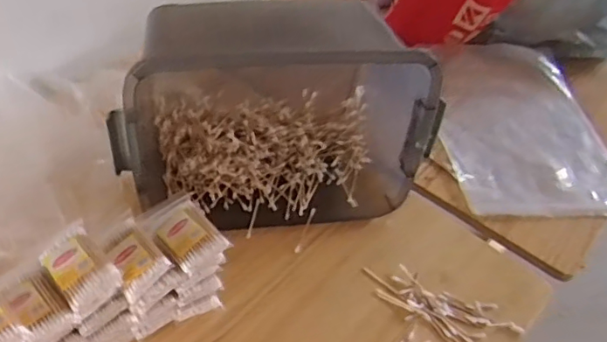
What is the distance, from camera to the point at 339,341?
2.162ft

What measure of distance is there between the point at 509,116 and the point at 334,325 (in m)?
0.588

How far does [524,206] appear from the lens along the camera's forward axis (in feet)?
3.093

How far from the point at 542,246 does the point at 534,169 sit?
176 millimetres

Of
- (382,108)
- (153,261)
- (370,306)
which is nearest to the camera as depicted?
(153,261)

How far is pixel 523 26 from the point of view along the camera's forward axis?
1369 mm

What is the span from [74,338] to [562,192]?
0.797 metres

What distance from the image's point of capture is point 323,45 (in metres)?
0.760

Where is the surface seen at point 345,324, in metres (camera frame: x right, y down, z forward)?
(0.052, 0.193, 0.675)

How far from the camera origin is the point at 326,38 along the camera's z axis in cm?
75.8

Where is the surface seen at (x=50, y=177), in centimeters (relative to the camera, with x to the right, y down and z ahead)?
(-32.8, 0.9, 69.4)

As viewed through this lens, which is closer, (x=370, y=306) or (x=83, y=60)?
(x=370, y=306)

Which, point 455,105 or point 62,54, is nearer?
point 62,54

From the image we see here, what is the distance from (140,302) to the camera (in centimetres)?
55.2

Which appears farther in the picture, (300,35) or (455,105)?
(455,105)

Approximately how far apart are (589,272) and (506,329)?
3.201ft

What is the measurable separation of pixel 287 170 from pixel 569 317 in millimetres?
1190

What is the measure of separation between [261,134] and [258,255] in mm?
195

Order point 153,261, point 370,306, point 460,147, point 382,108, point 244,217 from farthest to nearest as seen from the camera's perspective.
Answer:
point 460,147 → point 382,108 → point 244,217 → point 370,306 → point 153,261

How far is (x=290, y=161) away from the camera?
83.2 cm

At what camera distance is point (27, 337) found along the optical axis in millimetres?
477

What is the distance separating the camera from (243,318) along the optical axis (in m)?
0.660

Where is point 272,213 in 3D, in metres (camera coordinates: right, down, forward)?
(-0.044, 0.062, 0.772)
